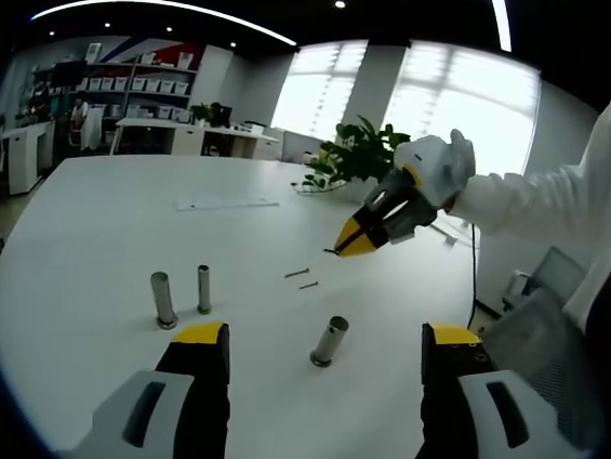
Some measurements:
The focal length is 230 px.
Question: Along the viewing direction, how far away is point [503, 128]?
Answer: It's roughly 1.52 metres from the lens.

Question: Next: point [291, 134] or point [163, 96], which is closer to the camera?
Answer: Going with point [291, 134].

Question: Looking at this photo, what's the depth of point [499, 192]?
Answer: Looks like 0.22 metres.

Question: What is the distance between the camera and point [334, 95]?
Answer: The depth is 3.09 metres.

Question: At what distance from the camera does point [364, 81] appear?
Answer: The depth is 2.58 metres.

Question: Could you estimate how far point [283, 250] is from the camera?
Answer: Its depth is about 0.43 metres.

Question: Determine the distance from point [283, 250] to point [334, 95].
Answer: About 3.41 metres.

